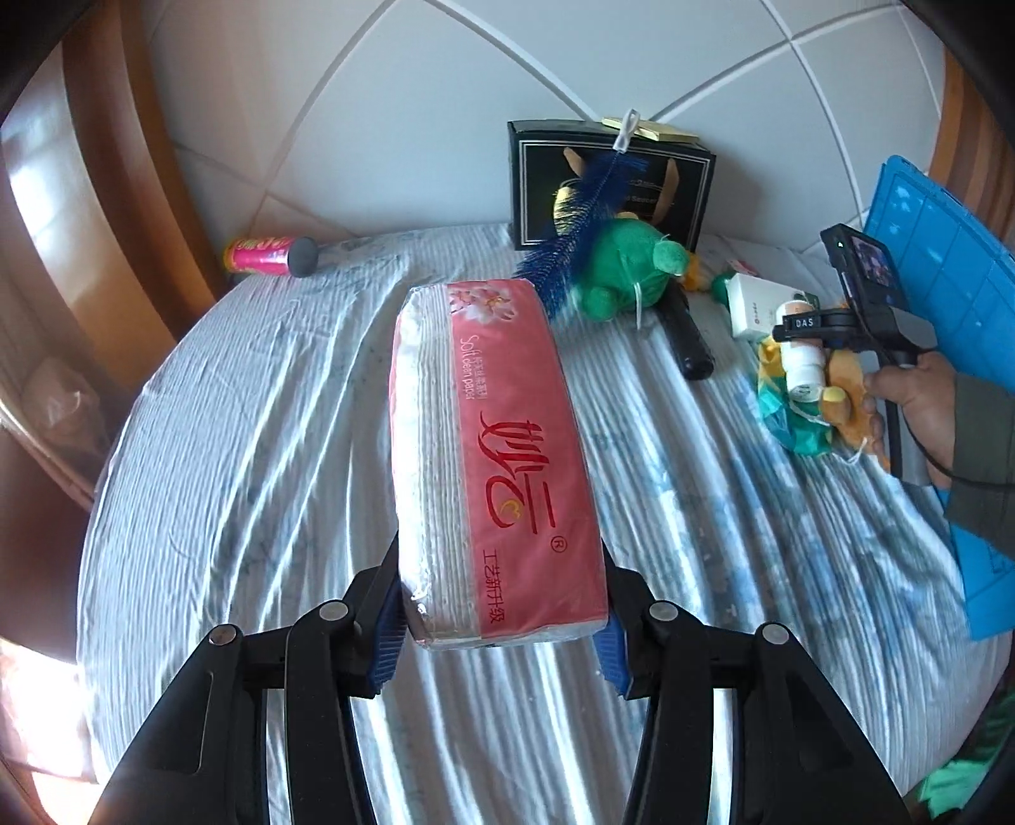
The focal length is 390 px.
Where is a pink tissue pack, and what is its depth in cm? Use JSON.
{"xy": [498, 528], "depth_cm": 8.8}
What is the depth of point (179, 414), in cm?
37.9
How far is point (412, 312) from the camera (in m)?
0.126
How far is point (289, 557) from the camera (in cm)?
27.5
